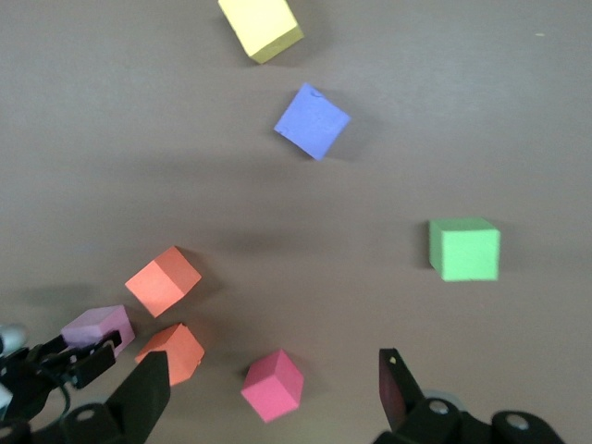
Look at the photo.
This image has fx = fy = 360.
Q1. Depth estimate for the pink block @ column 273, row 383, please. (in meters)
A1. 0.481

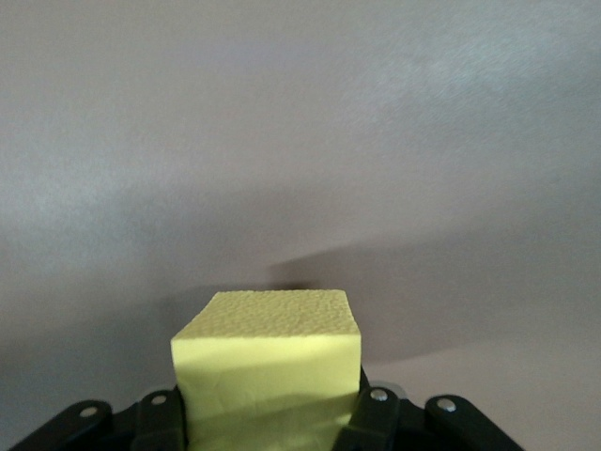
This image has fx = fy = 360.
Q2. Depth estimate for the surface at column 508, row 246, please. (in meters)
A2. 0.196

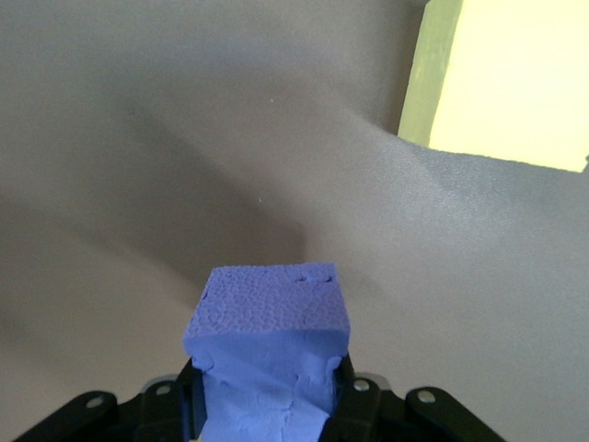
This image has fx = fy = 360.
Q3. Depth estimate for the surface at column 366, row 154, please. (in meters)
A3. 0.193

